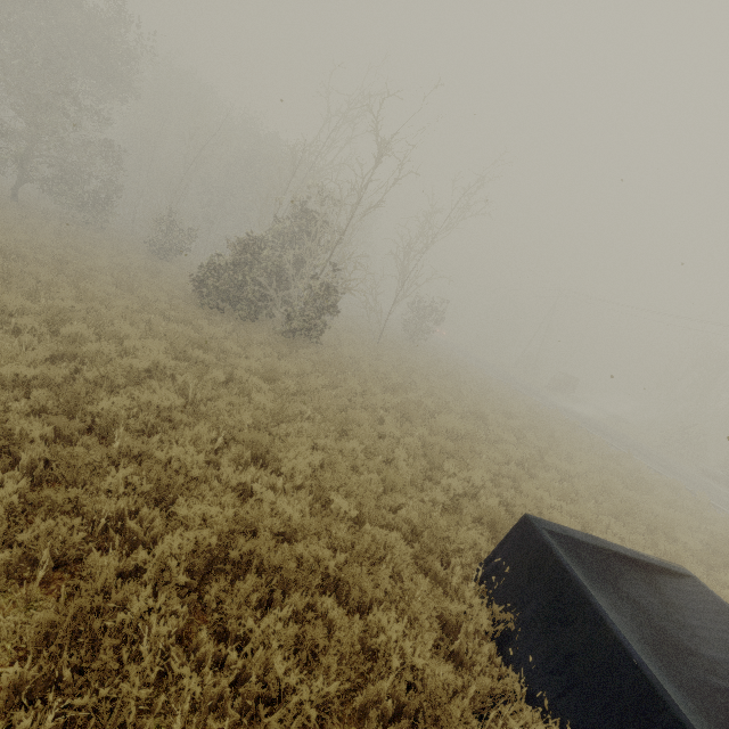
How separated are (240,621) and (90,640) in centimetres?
125

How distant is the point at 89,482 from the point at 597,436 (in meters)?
23.7

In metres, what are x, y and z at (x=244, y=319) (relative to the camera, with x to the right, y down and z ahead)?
(-5.11, -1.91, 15.48)

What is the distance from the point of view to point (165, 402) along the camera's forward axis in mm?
6523

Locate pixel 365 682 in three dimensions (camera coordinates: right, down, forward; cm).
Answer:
(1, 329, 377)

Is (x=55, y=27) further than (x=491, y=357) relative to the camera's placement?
No

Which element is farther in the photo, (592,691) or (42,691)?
(592,691)

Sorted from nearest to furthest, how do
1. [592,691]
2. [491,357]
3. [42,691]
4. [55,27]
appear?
[42,691] → [592,691] → [55,27] → [491,357]

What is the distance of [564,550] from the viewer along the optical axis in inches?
196

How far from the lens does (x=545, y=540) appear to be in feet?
15.9

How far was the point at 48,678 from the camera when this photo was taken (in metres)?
2.76

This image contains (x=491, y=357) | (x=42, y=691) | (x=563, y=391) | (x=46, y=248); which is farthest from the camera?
(x=491, y=357)

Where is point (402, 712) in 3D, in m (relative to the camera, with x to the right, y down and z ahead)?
(0.37, 3.41, 3.57)

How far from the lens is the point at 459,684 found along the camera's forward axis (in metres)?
3.71

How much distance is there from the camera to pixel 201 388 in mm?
8148

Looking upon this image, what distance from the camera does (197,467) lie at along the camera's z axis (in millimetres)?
5102

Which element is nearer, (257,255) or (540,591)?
(540,591)

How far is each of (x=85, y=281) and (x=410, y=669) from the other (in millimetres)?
14429

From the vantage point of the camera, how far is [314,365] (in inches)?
541

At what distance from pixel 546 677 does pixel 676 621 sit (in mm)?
2333

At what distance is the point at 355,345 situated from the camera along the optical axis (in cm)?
2002
